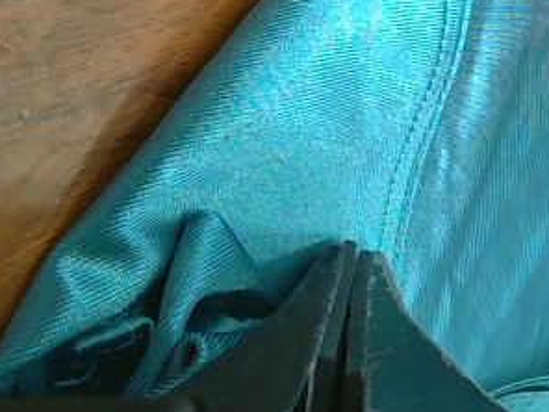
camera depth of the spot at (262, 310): 5.3 inches
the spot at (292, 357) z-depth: 3.6 inches
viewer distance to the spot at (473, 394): 3.0 inches
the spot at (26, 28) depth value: 3.8 inches
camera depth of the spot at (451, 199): 7.2 inches
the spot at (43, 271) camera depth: 4.2 inches
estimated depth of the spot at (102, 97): 4.2 inches
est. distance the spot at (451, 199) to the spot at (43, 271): 4.3 inches
